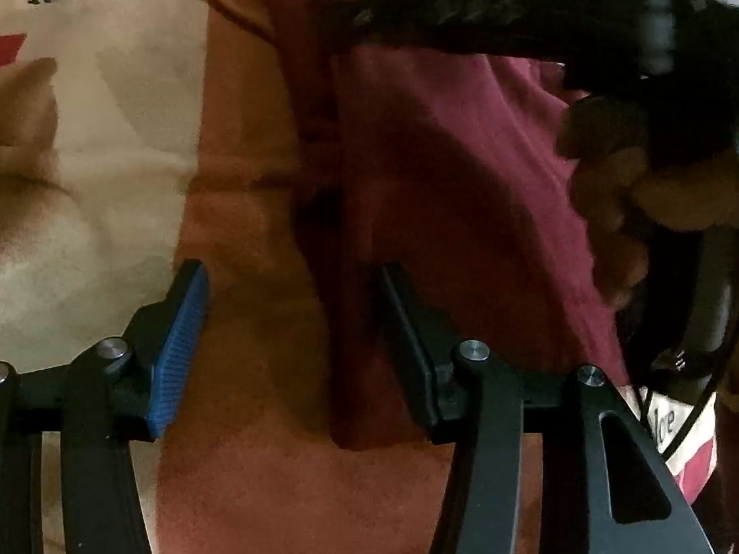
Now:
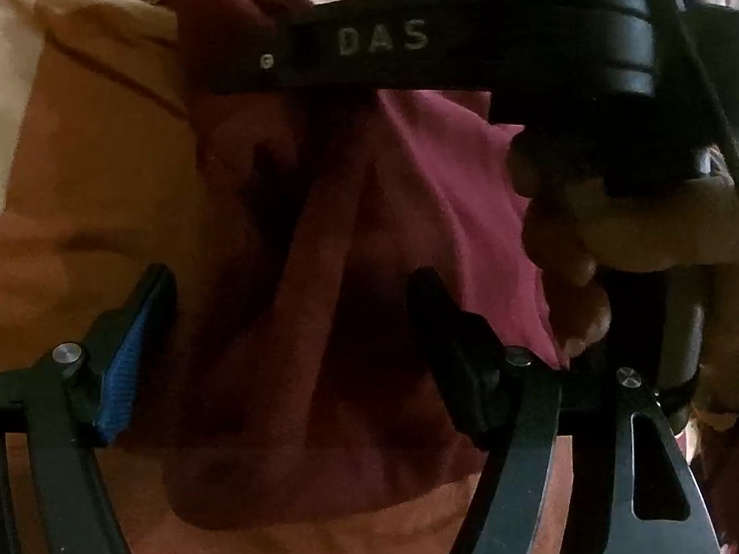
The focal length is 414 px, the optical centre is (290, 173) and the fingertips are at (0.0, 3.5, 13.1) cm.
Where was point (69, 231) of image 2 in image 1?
[257, 173]
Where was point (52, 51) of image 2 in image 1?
[217, 14]
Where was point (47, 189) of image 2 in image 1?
[235, 136]
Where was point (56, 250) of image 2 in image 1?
[250, 189]
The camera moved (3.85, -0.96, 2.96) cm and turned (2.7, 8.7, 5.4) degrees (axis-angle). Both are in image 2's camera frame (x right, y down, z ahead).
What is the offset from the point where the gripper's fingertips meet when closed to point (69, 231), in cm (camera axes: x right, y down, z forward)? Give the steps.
Same point in image 1: (257, 173)
Lens distortion: too large to triangulate
Depth by eye: about 12.0 cm
Right of the camera: about -7.2 cm
Down from the camera: about 1.9 cm
From the fingertips = (right, down, depth) - fingertips = (-7.2, 1.9, 12.0) - (0.0, 3.5, 13.1) = (-7.2, -1.6, -1.1) cm
Between the fingers? no
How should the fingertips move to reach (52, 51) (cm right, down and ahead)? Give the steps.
Same point in image 1: (217, 14)
Lens distortion: too large to triangulate
Depth by eye: about 16.9 cm
Right of the camera: about -11.4 cm
Down from the camera: about -5.9 cm
From the fingertips = (right, down, depth) - fingertips = (-11.4, -5.9, 16.9) - (0.0, 3.5, 13.1) = (-11.4, -9.4, 3.8) cm
Between the fingers? no
